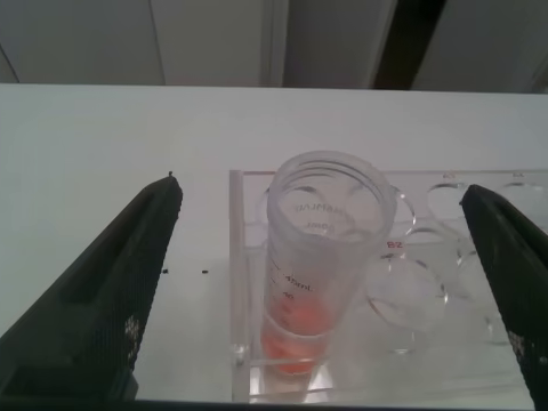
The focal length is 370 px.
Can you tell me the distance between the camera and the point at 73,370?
2.56 inches

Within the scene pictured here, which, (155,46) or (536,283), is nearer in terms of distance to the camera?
(536,283)

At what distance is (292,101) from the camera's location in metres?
0.301

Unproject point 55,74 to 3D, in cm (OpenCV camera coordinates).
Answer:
(-60.1, -36.0, 104.6)

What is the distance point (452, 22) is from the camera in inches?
46.02

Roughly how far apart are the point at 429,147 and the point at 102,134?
9.44 inches

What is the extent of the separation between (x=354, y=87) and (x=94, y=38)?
2.255 ft

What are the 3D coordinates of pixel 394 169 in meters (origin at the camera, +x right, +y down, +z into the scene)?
(0.086, -0.026, 0.261)

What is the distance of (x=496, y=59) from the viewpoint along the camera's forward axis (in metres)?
1.245

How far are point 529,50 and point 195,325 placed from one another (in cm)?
147.6

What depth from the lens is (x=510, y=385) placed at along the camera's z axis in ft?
0.563

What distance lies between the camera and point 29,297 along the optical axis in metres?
0.186

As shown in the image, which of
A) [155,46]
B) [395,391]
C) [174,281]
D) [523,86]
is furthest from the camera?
[523,86]

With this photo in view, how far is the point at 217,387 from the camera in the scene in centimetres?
16.5

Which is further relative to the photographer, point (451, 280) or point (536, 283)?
point (451, 280)

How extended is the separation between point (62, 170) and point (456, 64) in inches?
54.11

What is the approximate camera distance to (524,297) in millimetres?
86

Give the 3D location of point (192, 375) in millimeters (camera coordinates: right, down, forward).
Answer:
(-37, 77, 168)

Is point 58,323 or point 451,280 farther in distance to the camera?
point 451,280

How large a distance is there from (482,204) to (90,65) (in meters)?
1.147

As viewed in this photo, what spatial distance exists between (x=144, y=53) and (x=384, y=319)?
3.422ft

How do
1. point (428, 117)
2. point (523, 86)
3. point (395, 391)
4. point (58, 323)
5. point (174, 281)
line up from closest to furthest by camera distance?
point (58, 323), point (395, 391), point (174, 281), point (428, 117), point (523, 86)

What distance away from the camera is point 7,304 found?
0.183 metres
